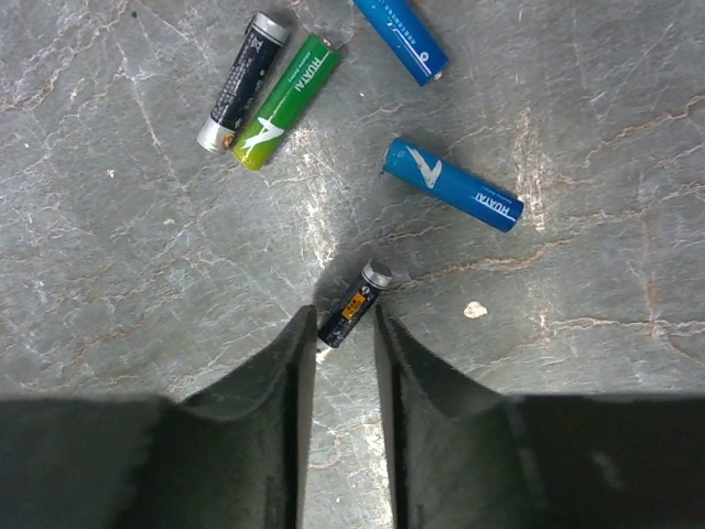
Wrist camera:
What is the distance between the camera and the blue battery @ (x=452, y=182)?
4.8 inches.

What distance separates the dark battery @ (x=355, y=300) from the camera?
5.7 inches.

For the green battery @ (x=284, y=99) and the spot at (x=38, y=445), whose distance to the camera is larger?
The green battery @ (x=284, y=99).

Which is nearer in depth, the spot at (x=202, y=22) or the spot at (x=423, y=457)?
The spot at (x=423, y=457).

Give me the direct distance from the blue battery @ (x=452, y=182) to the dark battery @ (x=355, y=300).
1.9 inches.

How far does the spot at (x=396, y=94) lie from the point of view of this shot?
4.9 inches.

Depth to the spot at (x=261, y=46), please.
4.7 inches.

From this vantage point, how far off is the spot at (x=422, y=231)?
5.5 inches.

